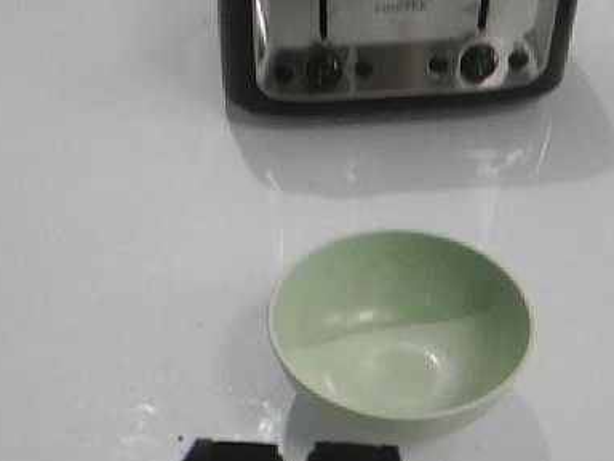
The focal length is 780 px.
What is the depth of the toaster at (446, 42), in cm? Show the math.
Actual size ≈ 25.6 cm
Opposite edges: (221, 42), (568, 42)
Size in pixels = 568 - 221 = 347 px
Depth = focal length × actual size / size in pixels = 780 × 25.6 / 347 = 57.5 cm
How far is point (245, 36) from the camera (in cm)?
56.8
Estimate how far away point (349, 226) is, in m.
0.537
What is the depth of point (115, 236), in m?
0.537
